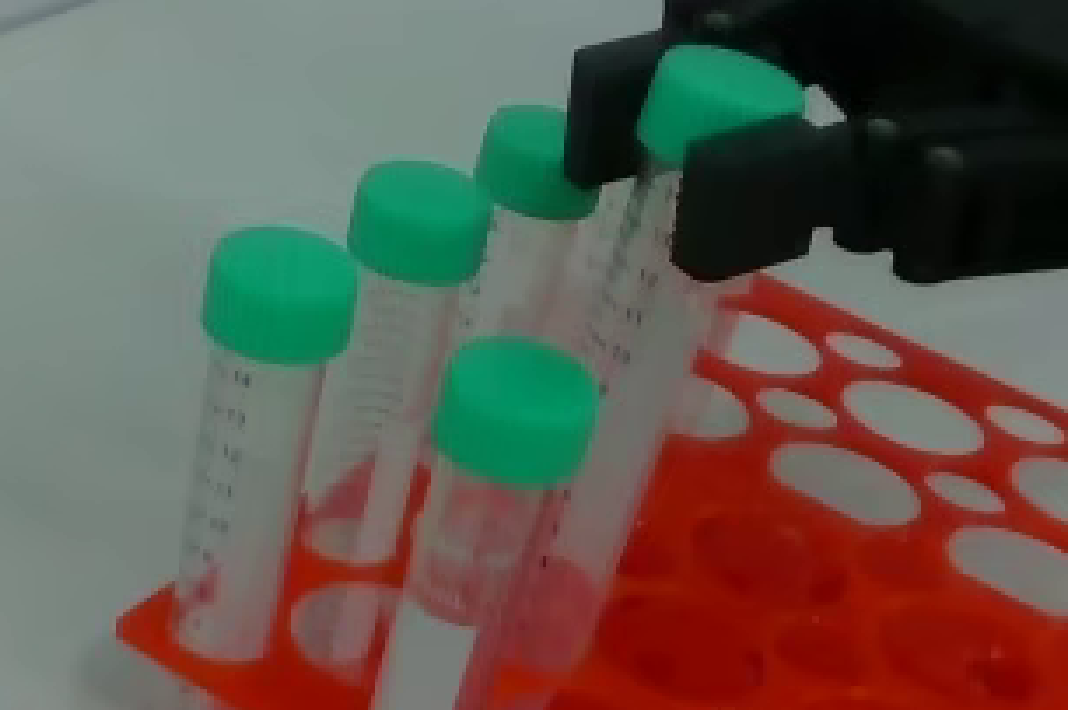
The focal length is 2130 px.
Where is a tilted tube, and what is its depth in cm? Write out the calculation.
Pixel: (709, 99)
Edges: (527, 665), (741, 54)
Span in the image = sqrt((741 - 527)^2 + (665 - 54)^2) = 647 px
Physical span: about 9.9 cm
Depth = focal length * physical span / span in the image = 2130 * 9.9 / 647 = 32.6 cm
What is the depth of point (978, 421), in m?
0.441
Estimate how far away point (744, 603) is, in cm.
36.5
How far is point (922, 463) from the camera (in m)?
0.421
